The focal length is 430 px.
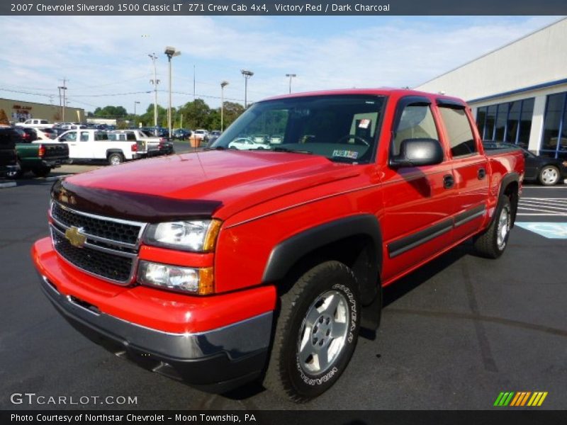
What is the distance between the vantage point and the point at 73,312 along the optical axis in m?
2.29

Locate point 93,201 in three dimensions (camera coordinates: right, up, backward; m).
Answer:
(-0.99, 0.06, -2.22)

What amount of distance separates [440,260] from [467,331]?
200 cm

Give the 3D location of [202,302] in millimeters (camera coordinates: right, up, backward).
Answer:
(-362, -403, -1900)

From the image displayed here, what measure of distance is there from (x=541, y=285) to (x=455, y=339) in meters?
1.86

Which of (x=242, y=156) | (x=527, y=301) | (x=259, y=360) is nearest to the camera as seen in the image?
(x=259, y=360)

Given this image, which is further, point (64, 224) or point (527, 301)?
point (527, 301)

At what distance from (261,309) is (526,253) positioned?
16.9 ft

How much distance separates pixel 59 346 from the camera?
10.6ft

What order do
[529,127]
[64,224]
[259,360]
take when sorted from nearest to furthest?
[259,360], [64,224], [529,127]

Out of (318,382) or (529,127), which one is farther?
(529,127)

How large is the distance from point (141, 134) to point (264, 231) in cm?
2291

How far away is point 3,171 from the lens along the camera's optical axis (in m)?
12.2

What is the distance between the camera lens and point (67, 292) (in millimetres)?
2324

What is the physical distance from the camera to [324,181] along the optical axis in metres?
2.48

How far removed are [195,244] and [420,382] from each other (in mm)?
1838

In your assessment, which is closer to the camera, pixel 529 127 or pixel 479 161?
pixel 479 161

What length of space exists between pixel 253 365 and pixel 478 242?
4.15 m

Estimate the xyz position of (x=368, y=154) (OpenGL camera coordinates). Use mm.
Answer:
(592, 405, -2953)

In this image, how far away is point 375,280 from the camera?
9.29ft

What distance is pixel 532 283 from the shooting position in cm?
461

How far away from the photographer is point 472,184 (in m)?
4.21

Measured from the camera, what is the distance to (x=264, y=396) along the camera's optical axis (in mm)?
2631
